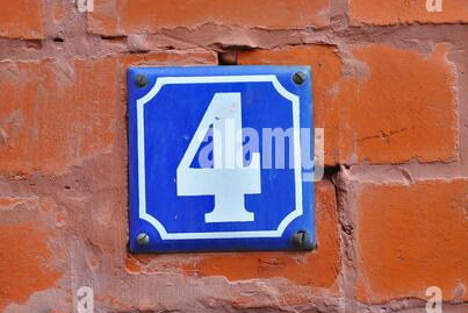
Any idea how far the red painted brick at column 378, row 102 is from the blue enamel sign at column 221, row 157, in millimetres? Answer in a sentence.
The direct distance between the red painted brick at column 378, row 102 and the blue enamel sign at column 221, row 157 works out to 96 millimetres.

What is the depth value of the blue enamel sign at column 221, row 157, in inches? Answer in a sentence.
The blue enamel sign at column 221, row 157 lies at roughly 33.0 inches from the camera.

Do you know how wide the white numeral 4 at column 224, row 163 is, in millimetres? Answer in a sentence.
The white numeral 4 at column 224, row 163 has a width of 46 millimetres.

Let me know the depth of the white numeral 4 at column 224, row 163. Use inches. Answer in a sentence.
Relative to the camera, the white numeral 4 at column 224, row 163 sits at a depth of 33.0 inches.

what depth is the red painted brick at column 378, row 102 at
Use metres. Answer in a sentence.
The distance between the lens and the red painted brick at column 378, row 102 is 0.851 metres.

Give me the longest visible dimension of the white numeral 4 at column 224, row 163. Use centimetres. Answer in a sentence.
In real life, the white numeral 4 at column 224, row 163 is about 7.2 centimetres long.

